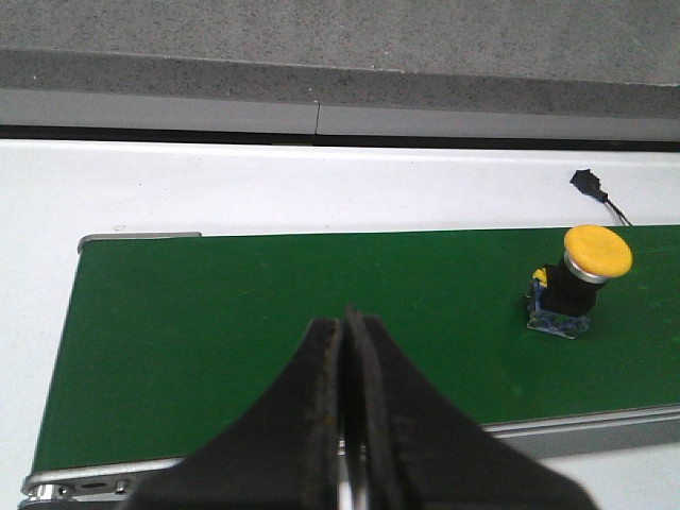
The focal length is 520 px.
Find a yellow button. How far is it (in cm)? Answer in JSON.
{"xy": [596, 249], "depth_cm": 30.9}
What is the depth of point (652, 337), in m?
0.354
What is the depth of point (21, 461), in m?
0.319
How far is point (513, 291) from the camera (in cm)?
36.8
